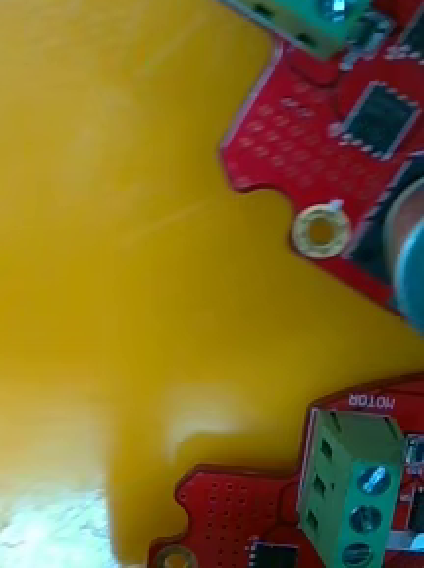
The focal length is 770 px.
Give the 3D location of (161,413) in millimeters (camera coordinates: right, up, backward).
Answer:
(-7, -17, -104)

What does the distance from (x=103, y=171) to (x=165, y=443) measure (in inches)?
1.51

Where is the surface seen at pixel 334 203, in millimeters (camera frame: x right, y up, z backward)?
(14, 9, -85)

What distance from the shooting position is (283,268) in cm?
9.6

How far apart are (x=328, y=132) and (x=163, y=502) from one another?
0.057 meters

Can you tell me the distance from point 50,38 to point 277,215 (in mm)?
33

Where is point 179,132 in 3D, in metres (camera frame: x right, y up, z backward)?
(-0.004, 0.017, -0.089)

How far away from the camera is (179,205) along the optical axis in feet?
0.304

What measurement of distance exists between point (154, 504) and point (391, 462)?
0.036 m

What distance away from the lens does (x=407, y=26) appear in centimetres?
7.9

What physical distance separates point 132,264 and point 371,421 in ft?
0.121

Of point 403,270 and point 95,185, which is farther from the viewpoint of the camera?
point 95,185

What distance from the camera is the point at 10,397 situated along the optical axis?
102 millimetres

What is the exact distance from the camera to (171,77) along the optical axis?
0.285 ft

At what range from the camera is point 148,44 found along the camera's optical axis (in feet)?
0.281

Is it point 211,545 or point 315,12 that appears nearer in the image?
point 315,12

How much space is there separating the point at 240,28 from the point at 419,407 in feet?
0.172

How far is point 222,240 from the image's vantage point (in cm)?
9.4

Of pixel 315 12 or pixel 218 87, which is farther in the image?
pixel 218 87

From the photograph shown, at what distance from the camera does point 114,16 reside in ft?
0.277

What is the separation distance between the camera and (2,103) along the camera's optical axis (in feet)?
0.287
